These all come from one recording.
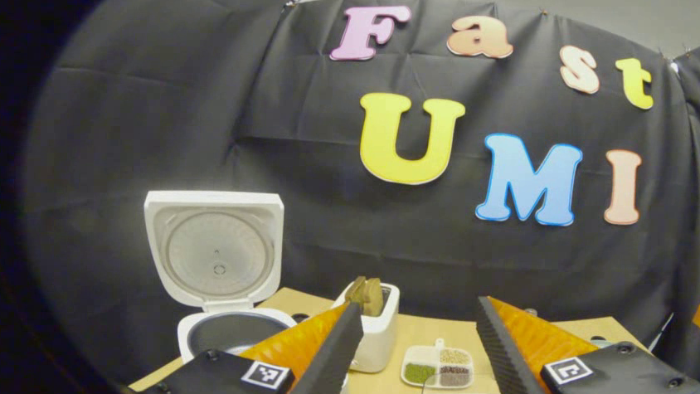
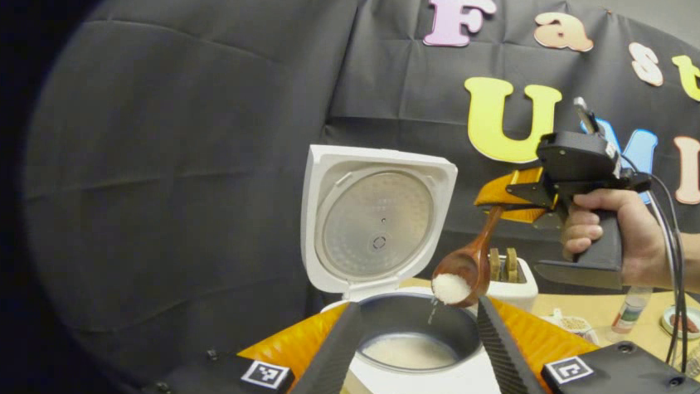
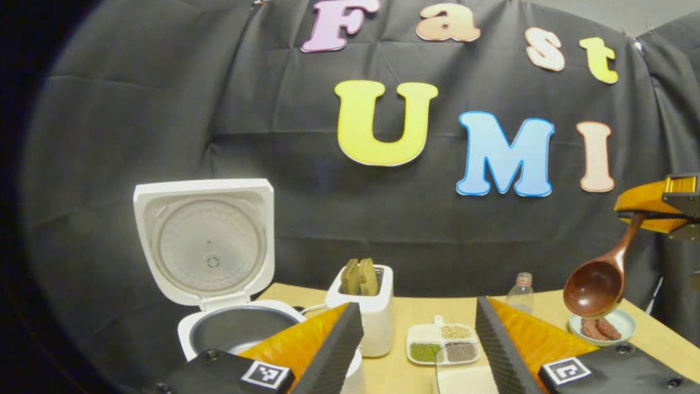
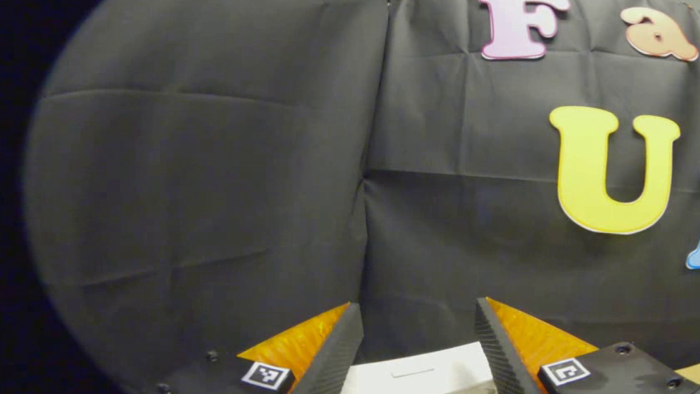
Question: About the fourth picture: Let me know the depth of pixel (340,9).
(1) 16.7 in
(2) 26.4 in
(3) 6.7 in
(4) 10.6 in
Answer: (2) 26.4 in

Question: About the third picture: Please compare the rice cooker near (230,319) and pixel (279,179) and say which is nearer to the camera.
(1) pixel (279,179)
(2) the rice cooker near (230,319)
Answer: (2) the rice cooker near (230,319)

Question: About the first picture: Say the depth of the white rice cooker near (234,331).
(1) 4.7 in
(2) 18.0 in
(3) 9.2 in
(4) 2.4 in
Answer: (2) 18.0 in

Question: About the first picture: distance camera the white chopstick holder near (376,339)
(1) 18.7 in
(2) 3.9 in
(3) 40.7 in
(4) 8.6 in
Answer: (1) 18.7 in

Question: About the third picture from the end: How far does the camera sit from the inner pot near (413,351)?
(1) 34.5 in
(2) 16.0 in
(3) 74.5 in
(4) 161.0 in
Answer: (2) 16.0 in

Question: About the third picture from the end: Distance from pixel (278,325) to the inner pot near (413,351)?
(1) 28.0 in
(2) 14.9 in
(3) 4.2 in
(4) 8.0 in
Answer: (1) 28.0 in

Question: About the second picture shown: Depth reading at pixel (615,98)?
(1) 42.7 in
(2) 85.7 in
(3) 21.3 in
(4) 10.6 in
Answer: (3) 21.3 in

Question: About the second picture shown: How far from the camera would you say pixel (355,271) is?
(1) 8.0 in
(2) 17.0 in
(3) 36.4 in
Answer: (2) 17.0 in

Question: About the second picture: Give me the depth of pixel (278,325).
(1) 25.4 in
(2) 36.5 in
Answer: (2) 36.5 in

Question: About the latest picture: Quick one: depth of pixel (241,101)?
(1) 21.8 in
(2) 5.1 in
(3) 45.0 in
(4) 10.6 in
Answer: (1) 21.8 in

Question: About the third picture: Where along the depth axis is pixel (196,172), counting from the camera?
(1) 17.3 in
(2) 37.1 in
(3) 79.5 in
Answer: (2) 37.1 in

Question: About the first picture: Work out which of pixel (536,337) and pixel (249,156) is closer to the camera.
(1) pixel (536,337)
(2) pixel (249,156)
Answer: (1) pixel (536,337)

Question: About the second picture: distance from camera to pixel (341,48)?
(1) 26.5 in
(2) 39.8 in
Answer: (2) 39.8 in

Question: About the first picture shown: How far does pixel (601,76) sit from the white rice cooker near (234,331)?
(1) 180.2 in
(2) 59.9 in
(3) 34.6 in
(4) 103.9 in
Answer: (2) 59.9 in

